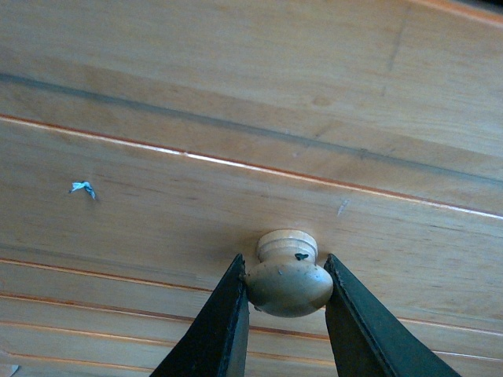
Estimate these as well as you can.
how wide would u say the round drawer knob @ (288, 287) is
approx. 19 millimetres
Camera-to-round drawer knob @ (288, 287) range?
approx. 79 millimetres
